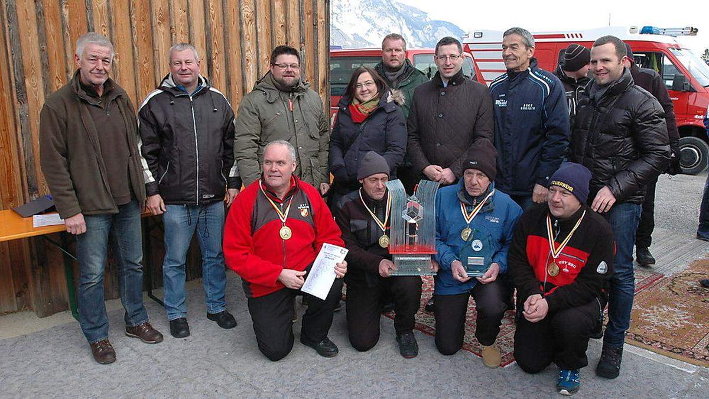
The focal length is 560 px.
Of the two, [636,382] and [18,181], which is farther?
[18,181]

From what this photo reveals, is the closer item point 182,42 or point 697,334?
point 697,334

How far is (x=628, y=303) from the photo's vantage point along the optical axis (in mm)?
3469

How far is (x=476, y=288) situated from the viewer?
12.3ft

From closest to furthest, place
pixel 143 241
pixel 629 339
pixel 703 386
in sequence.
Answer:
pixel 703 386
pixel 629 339
pixel 143 241

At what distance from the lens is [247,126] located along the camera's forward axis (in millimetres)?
4078

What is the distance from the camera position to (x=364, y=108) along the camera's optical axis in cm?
423

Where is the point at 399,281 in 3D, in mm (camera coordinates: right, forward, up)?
(309, 3812, -558)

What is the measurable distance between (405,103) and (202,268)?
2.15 meters

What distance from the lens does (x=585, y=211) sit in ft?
10.9

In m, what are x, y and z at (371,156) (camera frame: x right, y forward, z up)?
(0.12, 3.74, 0.29)

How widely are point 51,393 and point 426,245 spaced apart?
7.99ft

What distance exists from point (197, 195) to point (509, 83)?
2.41 meters

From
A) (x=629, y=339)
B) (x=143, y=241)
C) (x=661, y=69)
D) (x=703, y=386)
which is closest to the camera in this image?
(x=703, y=386)

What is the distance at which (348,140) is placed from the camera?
4355mm

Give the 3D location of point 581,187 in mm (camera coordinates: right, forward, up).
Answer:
(1314, 3232, 69)

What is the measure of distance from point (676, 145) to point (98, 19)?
17.1 ft

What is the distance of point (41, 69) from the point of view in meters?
4.06

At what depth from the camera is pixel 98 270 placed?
11.7ft

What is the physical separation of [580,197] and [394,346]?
1.59 m

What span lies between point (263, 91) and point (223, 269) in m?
1.39

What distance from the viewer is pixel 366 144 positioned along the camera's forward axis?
424 cm
